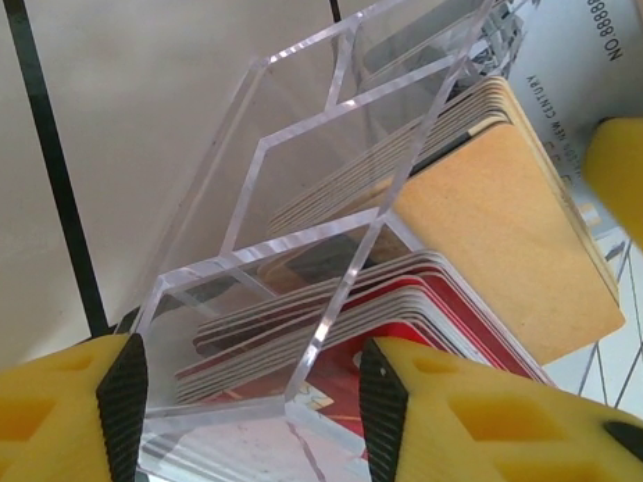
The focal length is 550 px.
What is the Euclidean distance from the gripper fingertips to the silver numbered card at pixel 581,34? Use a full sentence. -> From the fingertips, the distance to the silver numbered card at pixel 581,34 comes to 0.09 m.
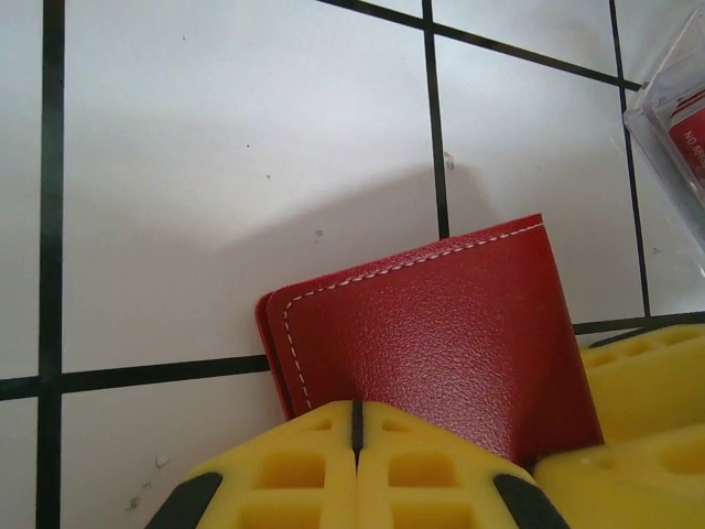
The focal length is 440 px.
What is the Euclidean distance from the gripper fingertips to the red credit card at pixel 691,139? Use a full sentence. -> From the fingertips, the distance to the red credit card at pixel 691,139 comes to 0.18 m.
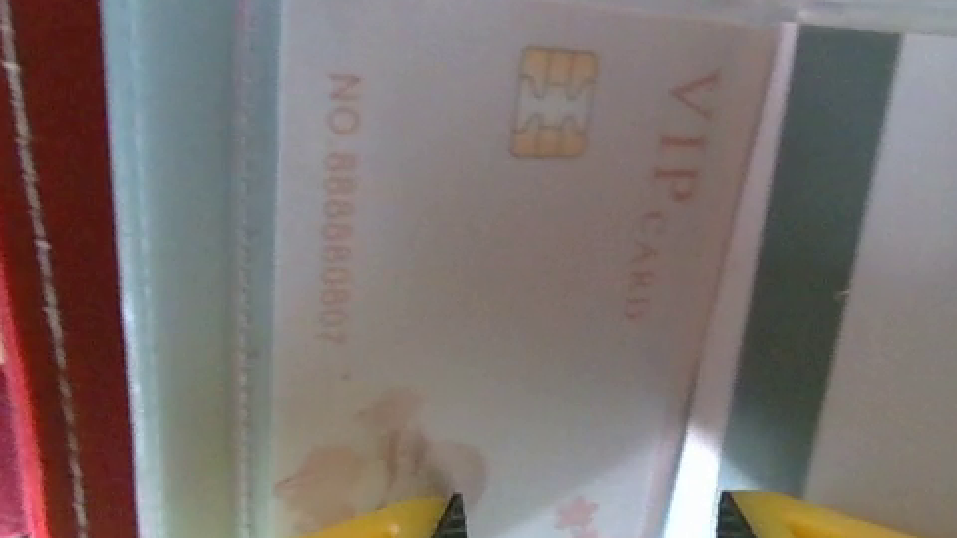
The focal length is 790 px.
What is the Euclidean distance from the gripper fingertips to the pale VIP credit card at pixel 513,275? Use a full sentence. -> From the fingertips, the distance to the pale VIP credit card at pixel 513,275 comes to 0.03 m.
